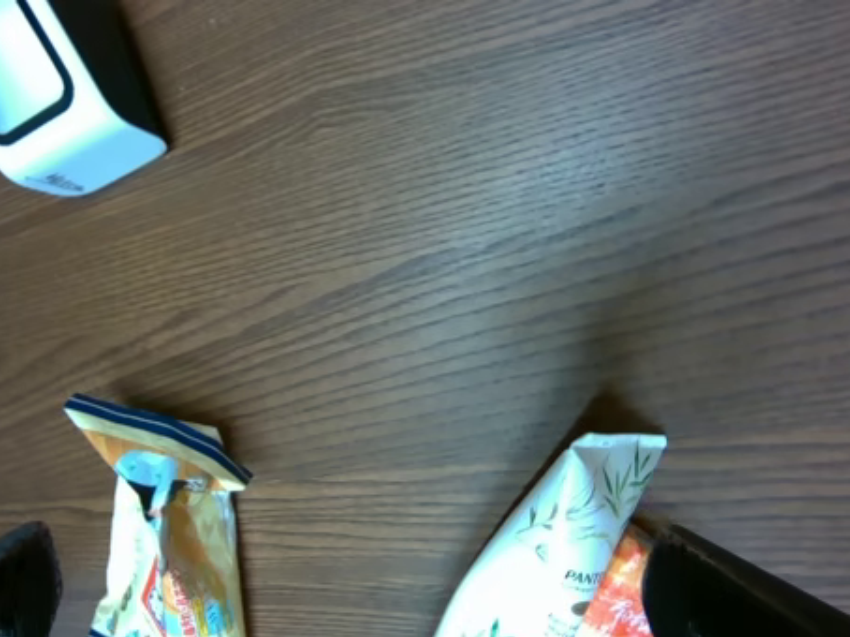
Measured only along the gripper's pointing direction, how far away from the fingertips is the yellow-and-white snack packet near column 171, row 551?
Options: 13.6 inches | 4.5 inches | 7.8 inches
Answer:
7.8 inches
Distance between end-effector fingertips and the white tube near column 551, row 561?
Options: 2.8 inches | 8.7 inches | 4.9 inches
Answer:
8.7 inches
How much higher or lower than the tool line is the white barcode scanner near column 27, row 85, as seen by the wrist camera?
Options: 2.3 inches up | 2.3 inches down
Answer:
2.3 inches up
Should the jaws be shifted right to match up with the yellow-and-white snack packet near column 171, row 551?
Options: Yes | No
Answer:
No
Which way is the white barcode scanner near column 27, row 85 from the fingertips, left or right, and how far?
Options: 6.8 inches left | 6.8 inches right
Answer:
6.8 inches left
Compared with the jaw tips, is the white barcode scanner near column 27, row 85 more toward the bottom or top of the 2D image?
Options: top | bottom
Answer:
top
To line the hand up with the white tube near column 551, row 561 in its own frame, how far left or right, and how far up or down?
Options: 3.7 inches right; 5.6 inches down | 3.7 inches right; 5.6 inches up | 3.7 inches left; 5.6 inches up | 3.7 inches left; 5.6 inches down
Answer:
3.7 inches right; 5.6 inches down
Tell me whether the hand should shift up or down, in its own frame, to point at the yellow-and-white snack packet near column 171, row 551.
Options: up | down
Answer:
down
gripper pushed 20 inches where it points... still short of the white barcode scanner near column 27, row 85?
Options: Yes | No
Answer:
No
